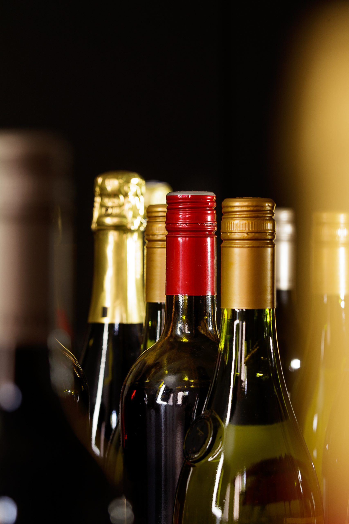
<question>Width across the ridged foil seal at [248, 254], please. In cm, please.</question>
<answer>2.8 cm</answer>
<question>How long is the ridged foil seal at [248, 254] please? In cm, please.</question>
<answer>5.9 cm</answer>
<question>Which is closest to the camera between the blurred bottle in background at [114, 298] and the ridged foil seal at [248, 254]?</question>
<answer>The ridged foil seal</answer>
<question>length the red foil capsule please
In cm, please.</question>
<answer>5.8 cm</answer>
